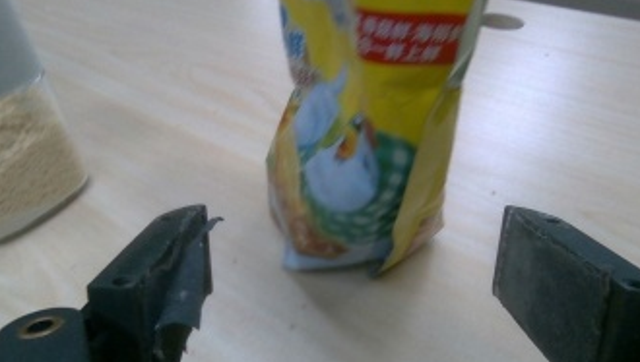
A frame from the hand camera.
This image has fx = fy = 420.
What's nearer the camera in this picture, pixel (443,192) or pixel (375,146)? Tell me briefly. Answer: Pixel (375,146), it seems.
the depth at pixel (355,18)? Round it. Tell me briefly. Answer: Looks like 10 centimetres.
What's the depth to pixel (2,12)? Round it. Answer in a sentence. Answer: It's roughly 17 centimetres from the lens.
